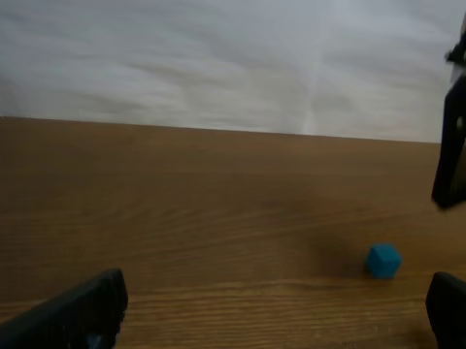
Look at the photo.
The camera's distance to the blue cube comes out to 0.342 m.
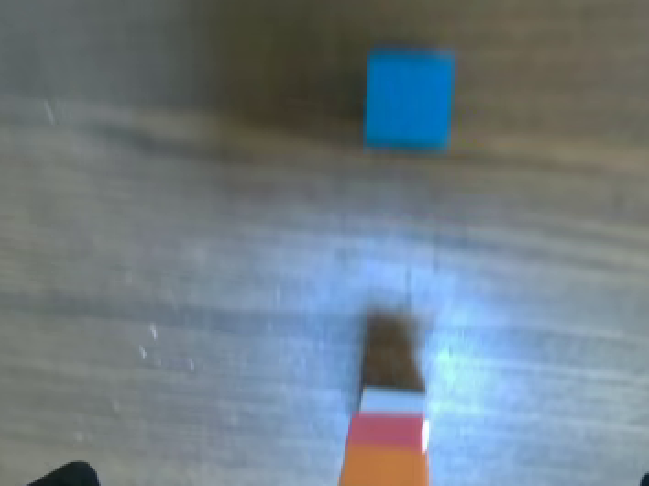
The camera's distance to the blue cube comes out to 0.184 m.
